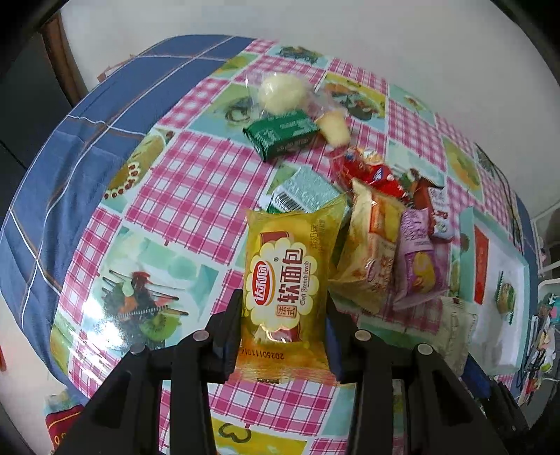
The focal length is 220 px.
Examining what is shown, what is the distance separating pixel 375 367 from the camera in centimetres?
5.8

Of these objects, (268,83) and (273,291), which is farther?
(268,83)

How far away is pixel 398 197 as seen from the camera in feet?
0.552

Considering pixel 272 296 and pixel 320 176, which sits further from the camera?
pixel 320 176

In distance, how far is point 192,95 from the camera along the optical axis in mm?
240

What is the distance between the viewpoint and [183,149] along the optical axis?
0.209 metres

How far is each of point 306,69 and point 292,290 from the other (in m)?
0.381

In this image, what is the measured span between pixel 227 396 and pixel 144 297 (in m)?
0.110

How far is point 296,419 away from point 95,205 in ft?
0.971

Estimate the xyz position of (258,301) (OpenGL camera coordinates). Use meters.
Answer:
(-0.009, -0.027, -0.092)

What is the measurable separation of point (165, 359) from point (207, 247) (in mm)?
123

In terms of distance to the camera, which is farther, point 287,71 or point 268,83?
point 287,71

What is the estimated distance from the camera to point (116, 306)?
0.488ft

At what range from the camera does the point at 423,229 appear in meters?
0.173

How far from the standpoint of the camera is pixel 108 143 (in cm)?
19.9

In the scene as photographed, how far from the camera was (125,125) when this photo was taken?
0.694 feet

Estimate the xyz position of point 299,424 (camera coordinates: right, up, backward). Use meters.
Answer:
(0.018, -0.158, -0.134)
